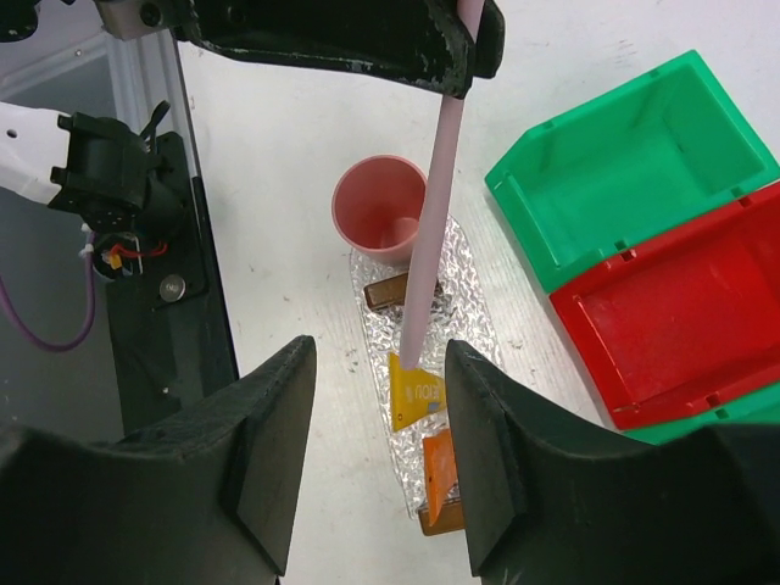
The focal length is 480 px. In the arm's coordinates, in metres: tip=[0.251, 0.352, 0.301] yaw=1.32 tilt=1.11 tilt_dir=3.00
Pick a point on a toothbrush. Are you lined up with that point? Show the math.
Toothbrush: pixel (434, 207)
Going straight down, the gripper lands at: (449, 386)
Offset right in the image: about 0.019 m, after correcting for the viewing angle (in raw pixels, the point is left of the landing spot)
Offset up in the image: about 0.042 m
Image right, in the arm's axes = (cos(yaw), sin(yaw)) = (cos(1.32), sin(1.32)) = (0.248, 0.969)
Image up, in the arm's axes = (-sin(yaw), cos(yaw)) = (-0.969, 0.248)
Move = offset right * image right + offset up * image up = 0.019 * (0.248, 0.969) + 0.042 * (-0.969, 0.248) = (-0.036, 0.029) m
Goal = tip + move = (0.251, 0.352) + (-0.036, 0.029) = (0.215, 0.381) m
Length of the move = sqrt((-0.036)^2 + 0.029^2) = 0.046 m
Lined up (within 0.02 m)? 0.046 >= 0.02, so no
